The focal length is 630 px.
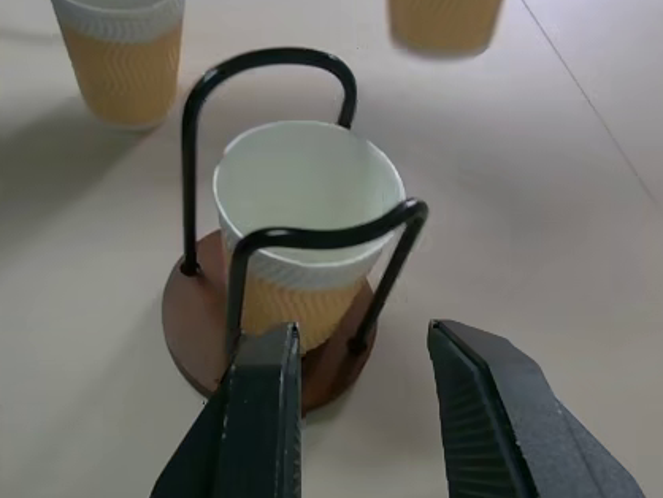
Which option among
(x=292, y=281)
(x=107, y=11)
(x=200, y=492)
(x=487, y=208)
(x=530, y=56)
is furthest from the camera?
(x=530, y=56)

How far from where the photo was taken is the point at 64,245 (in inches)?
12.38

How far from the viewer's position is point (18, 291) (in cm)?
29.5

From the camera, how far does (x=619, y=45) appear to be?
1.667 feet

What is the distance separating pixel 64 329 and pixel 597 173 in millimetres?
335

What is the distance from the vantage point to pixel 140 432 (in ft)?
0.880

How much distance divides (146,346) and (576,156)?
0.300 metres

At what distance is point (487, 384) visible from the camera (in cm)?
7.8

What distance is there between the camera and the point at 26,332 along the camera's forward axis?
0.930 feet

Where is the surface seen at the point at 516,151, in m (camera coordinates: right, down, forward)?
(0.119, -0.063, 0.415)

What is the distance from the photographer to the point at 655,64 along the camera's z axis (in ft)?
1.642

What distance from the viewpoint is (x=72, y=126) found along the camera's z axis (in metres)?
0.361

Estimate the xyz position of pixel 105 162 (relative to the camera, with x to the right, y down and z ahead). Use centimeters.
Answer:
(-12.7, -4.9, 35.0)

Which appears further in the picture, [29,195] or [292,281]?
[29,195]

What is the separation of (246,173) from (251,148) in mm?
10

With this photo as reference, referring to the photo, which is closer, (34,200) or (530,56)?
(34,200)

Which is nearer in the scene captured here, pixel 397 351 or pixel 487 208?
pixel 397 351

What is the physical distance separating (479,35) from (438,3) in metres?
0.031

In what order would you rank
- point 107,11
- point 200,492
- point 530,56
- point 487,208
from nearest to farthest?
point 200,492
point 107,11
point 487,208
point 530,56

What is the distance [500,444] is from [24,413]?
251 mm

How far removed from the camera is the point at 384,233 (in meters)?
0.203

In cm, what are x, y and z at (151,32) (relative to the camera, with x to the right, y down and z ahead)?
(-9.0, -10.9, 31.5)

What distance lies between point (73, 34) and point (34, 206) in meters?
0.091
